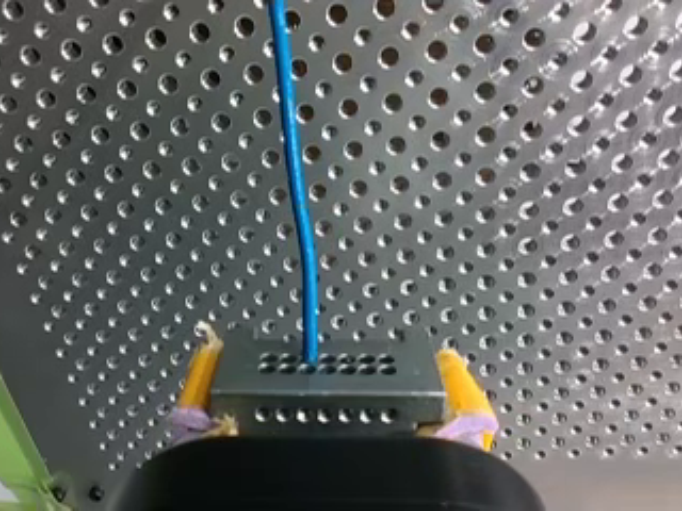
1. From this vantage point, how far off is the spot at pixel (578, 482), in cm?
41.0 cm
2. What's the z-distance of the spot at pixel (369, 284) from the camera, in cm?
34.2 cm
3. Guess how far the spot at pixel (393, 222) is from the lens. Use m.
0.322 m
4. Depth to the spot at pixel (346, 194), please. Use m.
0.316 m
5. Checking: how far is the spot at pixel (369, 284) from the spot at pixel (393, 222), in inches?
1.5 in
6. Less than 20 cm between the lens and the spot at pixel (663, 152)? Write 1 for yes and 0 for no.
0
